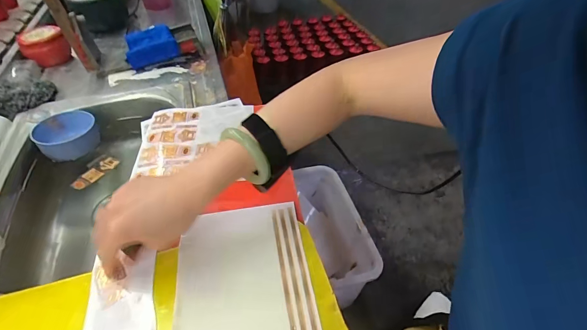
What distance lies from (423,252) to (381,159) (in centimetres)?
38.6

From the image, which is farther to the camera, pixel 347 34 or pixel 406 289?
pixel 347 34

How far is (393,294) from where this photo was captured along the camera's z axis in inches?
42.66

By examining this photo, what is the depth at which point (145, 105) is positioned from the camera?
0.710m

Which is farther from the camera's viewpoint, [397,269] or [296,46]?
[296,46]

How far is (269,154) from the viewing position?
373mm

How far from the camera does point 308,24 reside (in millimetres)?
2368

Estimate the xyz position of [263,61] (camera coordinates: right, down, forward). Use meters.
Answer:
(-0.182, -0.624, 1.943)

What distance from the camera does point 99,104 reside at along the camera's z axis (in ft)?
2.275

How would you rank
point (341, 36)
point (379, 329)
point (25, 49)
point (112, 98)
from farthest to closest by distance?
point (341, 36) > point (379, 329) > point (25, 49) > point (112, 98)

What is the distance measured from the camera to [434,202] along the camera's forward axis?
1.299m

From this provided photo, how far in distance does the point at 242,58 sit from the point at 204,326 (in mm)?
804

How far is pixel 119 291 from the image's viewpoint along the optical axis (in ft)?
1.234

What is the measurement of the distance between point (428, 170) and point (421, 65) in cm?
114.2

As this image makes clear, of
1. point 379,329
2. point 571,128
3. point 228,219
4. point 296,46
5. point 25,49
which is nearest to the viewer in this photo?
point 571,128

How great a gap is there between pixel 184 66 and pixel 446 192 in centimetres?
110.2

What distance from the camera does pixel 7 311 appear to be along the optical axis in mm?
356

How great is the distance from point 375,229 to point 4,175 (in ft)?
3.480

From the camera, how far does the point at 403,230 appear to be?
3.983 ft

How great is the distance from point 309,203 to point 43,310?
2.952 ft

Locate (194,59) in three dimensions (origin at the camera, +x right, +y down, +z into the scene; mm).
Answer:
(-254, -271, 825)

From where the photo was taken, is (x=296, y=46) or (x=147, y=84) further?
(x=296, y=46)

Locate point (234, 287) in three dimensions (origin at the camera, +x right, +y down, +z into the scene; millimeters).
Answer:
(-72, 148, 392)
